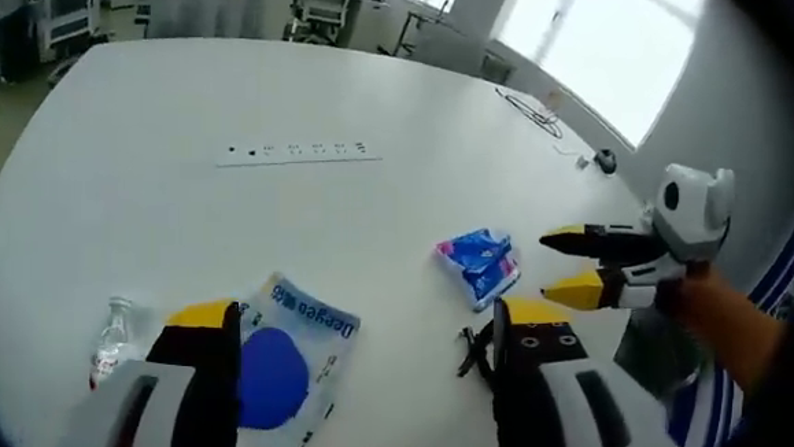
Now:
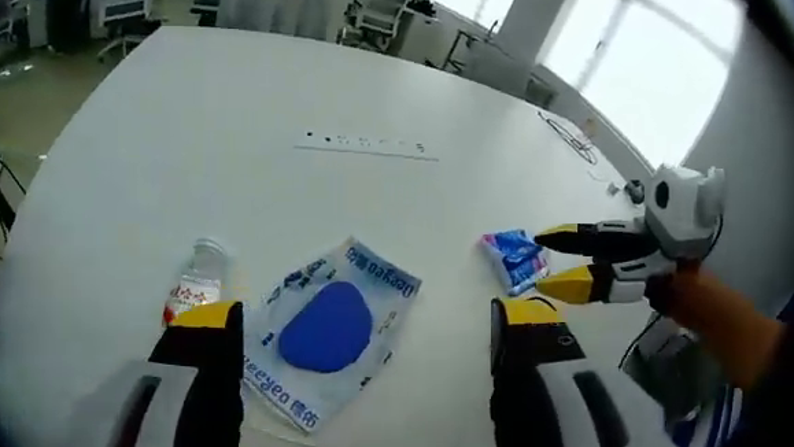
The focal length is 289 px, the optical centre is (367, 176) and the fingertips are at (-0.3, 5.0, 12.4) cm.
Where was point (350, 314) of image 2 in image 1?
[282, 364]
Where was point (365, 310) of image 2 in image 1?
[299, 358]
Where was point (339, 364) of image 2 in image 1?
[278, 419]
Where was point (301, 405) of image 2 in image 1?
out of view
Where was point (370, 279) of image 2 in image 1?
[302, 319]
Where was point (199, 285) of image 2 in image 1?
[113, 352]
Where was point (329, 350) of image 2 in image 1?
[266, 404]
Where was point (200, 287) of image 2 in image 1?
[115, 353]
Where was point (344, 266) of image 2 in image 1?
[271, 309]
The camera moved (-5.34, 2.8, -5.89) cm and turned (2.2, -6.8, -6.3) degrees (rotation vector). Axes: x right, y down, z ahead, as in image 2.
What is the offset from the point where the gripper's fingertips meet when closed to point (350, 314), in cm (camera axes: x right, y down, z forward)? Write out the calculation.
In image 1: (282, 364)
Lens distortion: too large to triangulate
Estimated depth ≈ 27.6 cm
Right of the camera ≈ -1.7 cm
Down from the camera ≈ 14.3 cm
From the fingertips = (right, down, depth) − fingertips = (-1.7, 14.3, 27.6) − (-0.3, 5.0, 12.4) = (-1.4, 9.3, 15.2) cm
Between the fingers? no
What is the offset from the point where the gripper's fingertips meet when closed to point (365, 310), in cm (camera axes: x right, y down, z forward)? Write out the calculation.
In image 1: (299, 358)
Lens distortion: too large to triangulate
Estimated depth ≈ 28.4 cm
Right of the camera ≈ -0.2 cm
Down from the camera ≈ 14.2 cm
From the fingertips = (right, down, depth) − fingertips = (-0.2, 14.2, 28.4) − (-0.3, 5.0, 12.4) = (0.1, 9.2, 16.0) cm
Between the fingers? no
